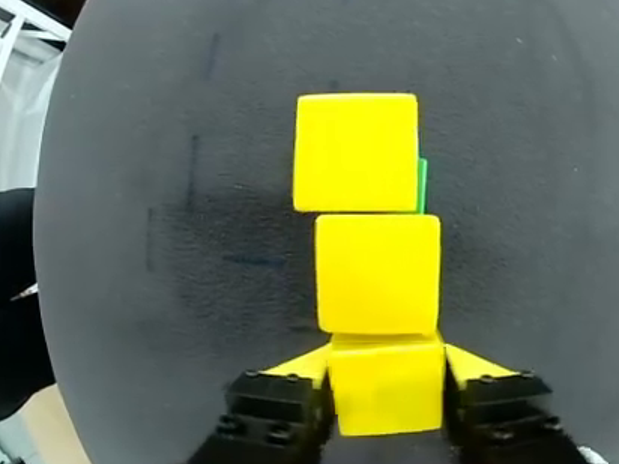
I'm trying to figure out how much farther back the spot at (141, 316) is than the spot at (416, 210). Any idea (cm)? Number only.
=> 11.7
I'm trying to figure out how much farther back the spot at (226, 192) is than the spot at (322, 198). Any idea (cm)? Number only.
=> 9.9
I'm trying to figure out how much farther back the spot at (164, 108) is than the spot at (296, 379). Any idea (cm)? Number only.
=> 10.4
